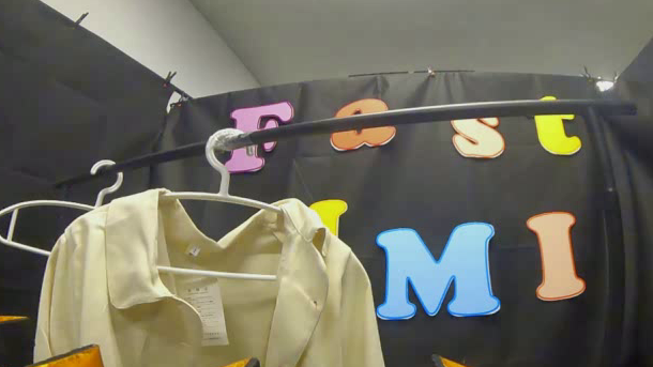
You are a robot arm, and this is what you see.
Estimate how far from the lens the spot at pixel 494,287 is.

81.4 cm

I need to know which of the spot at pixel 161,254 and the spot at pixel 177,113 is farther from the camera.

the spot at pixel 177,113

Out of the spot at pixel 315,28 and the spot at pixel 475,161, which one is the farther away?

the spot at pixel 315,28

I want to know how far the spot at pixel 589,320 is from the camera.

69.2 cm

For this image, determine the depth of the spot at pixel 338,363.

33.7 cm

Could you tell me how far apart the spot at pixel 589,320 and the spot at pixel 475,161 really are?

65.3 cm

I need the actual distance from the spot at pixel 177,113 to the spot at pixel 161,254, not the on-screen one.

121.6 cm

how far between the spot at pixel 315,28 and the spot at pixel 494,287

202.1 cm

